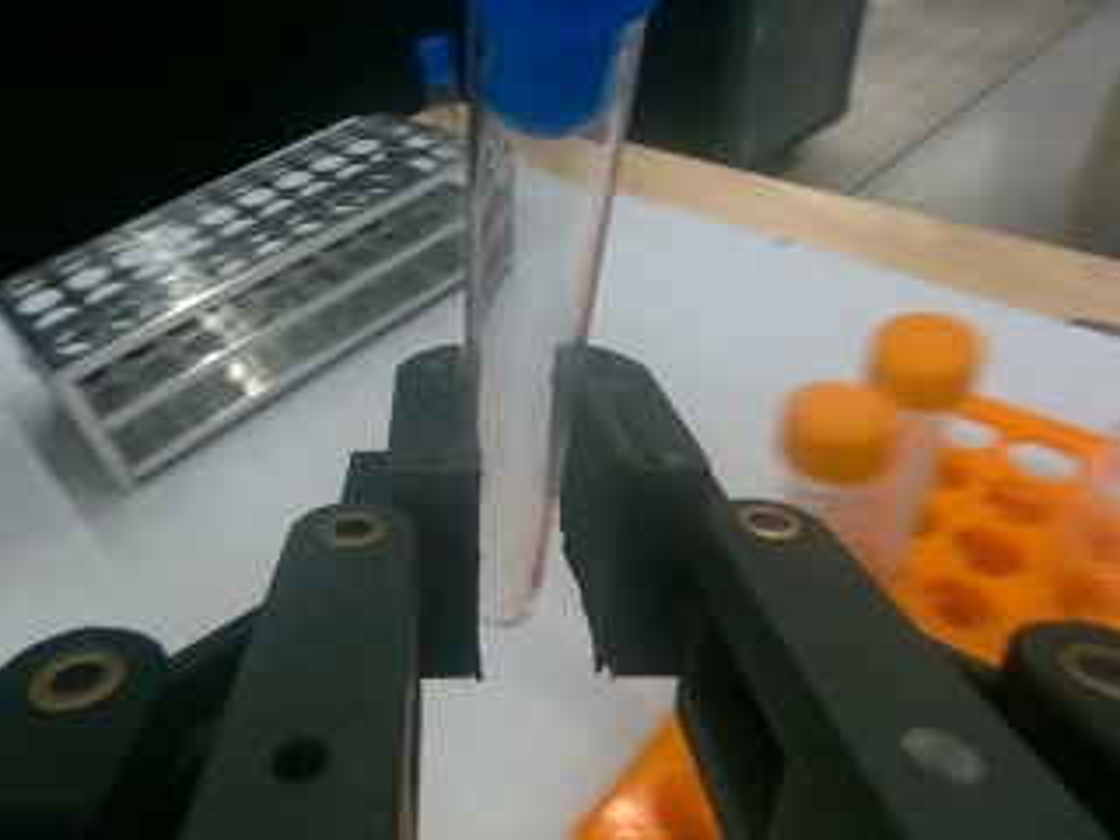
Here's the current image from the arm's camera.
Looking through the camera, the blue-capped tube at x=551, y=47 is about 55 millimetres away.
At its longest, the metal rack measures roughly 231 millimetres.
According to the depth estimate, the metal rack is 325 millimetres from the camera.
